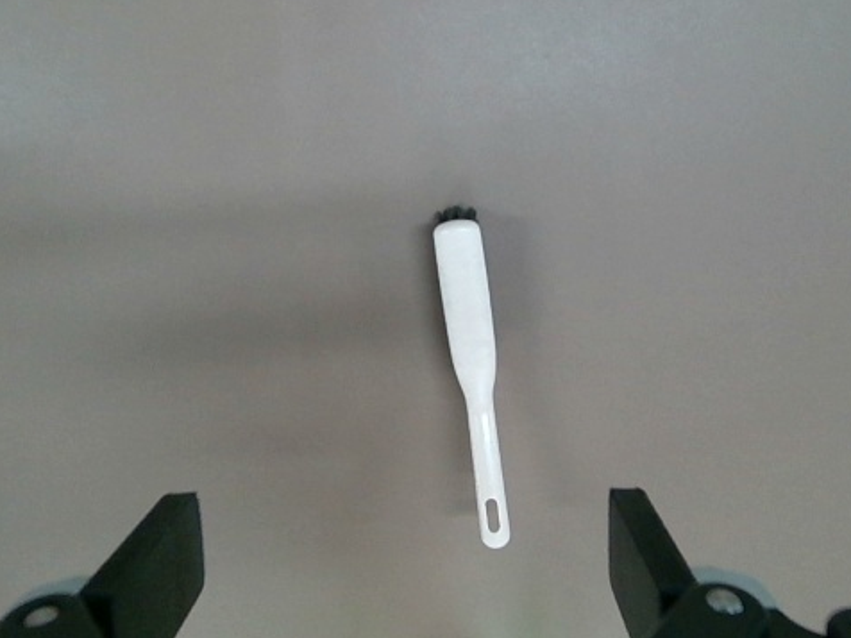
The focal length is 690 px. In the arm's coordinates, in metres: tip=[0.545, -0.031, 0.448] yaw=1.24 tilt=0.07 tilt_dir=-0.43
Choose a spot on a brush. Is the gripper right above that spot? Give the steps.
Brush: at (471, 347)
Spot straight below the gripper: (436, 229)
Offset right in the image ≈ 0.027 m
Offset up in the image ≈ -0.101 m
Image right, in the arm's axes = (cos(yaw), sin(yaw)) = (cos(1.24), sin(1.24)) = (0.325, 0.946)
Image up, in the arm's axes = (-sin(yaw), cos(yaw)) = (-0.946, 0.325)
Move = offset right × image right + offset up × image up = 0.027 × (0.325, 0.946) + (-0.101) × (-0.946, 0.325) = (0.104, -0.007) m
New position = tip + move = (0.545, -0.031) + (0.104, -0.007) = (0.649, -0.038) m
Length of the move = √(0.104² + (-0.007)²) = 0.104 m
Lined up (within 0.02 m)? 0.104 ≥ 0.02, so no
